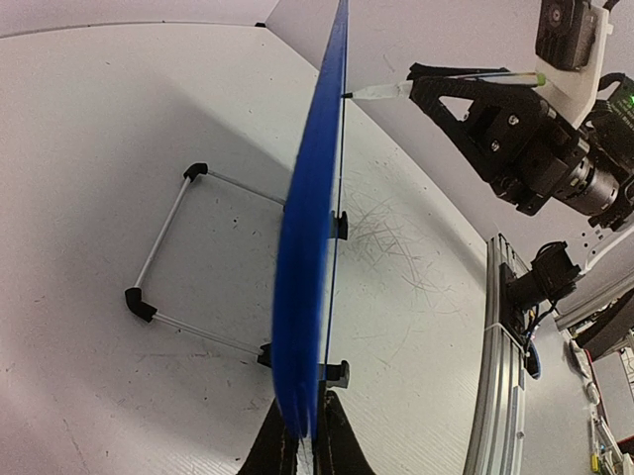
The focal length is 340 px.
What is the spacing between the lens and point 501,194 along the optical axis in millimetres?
189

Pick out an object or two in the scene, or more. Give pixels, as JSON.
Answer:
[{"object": "thin wire stand", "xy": [161, 237]}]

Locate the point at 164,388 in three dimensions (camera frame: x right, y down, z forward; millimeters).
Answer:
(-89, 98, 181)

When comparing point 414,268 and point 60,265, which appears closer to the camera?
point 60,265

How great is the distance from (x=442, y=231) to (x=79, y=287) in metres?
0.538

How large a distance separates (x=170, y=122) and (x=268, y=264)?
7.25 inches

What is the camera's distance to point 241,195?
1.054ft

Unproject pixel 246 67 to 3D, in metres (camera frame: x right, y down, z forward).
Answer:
(-0.102, -0.266, 0.499)

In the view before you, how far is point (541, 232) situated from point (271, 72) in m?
0.662

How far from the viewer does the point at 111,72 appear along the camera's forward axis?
0.311 metres

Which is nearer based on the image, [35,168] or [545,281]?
[35,168]

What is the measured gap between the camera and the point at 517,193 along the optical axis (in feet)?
0.607

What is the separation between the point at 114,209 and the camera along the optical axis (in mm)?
230

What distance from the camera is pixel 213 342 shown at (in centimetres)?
21.9

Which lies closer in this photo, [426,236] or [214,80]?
[214,80]

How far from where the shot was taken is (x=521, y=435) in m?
0.329

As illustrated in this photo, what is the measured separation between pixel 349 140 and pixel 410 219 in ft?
0.543

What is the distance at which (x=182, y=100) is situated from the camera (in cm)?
35.4
